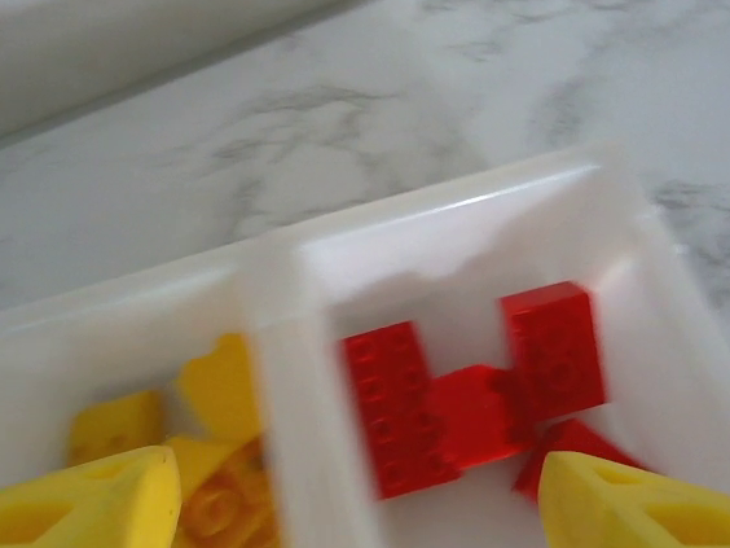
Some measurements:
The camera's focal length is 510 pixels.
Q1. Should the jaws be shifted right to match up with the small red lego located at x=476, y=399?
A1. yes

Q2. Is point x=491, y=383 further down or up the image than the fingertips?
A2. up

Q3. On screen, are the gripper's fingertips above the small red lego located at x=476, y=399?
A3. no

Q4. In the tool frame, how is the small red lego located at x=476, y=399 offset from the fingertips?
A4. right: 3.9 cm, down: 3.8 cm, forward: 7.1 cm

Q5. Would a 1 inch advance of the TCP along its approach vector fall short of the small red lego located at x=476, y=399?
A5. yes

